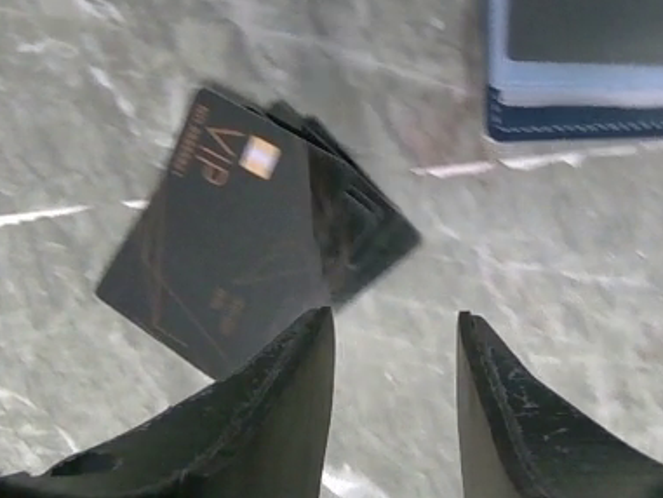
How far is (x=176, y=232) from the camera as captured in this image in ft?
0.83

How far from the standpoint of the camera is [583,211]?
22.1cm

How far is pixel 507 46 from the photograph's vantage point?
20.0 cm

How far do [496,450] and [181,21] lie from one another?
187 mm

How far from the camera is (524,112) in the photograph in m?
0.21

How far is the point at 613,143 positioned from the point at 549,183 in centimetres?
2.2

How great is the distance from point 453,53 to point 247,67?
63 mm

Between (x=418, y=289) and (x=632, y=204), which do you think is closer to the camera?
(x=632, y=204)

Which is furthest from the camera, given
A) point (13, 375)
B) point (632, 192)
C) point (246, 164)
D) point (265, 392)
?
point (13, 375)

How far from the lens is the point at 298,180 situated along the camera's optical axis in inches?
9.31

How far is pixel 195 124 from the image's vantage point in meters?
0.24

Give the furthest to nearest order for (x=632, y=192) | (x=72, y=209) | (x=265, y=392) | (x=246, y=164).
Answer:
(x=72, y=209), (x=246, y=164), (x=632, y=192), (x=265, y=392)

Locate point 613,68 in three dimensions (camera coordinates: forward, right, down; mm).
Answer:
(196, 77, -49)

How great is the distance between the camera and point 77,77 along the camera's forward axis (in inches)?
9.73

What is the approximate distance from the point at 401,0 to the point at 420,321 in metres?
0.10

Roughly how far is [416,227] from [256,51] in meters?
0.07

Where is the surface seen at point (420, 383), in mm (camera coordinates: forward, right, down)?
(256, 31, 46)

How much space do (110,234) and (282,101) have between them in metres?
0.08

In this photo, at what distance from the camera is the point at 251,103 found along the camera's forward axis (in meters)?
0.23

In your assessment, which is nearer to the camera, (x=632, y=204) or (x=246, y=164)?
(x=632, y=204)

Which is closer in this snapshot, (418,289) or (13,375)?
(418,289)

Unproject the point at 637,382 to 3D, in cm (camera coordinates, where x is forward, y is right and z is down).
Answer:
(23.6, 10.1, 4.4)

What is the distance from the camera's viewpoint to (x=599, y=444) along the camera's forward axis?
3.18 inches
